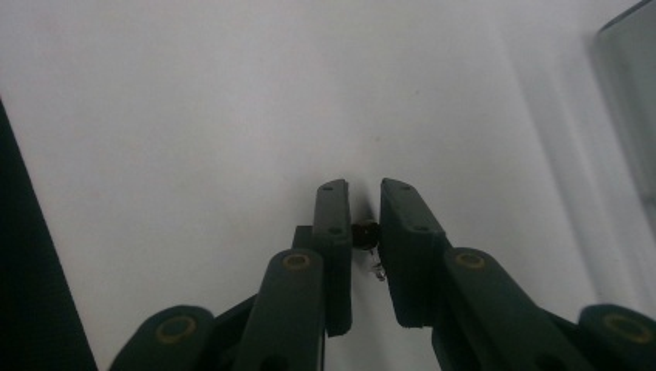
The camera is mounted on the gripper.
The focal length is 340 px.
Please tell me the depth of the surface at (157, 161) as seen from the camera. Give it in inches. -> About 4.6 in.
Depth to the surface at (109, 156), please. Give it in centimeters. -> About 11.6 cm.
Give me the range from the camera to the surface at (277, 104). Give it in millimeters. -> About 118 mm.
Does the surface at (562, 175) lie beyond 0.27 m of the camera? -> No.
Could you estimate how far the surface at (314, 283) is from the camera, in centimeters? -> About 6.1 cm.
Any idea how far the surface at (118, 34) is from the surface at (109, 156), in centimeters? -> About 4.3 cm.
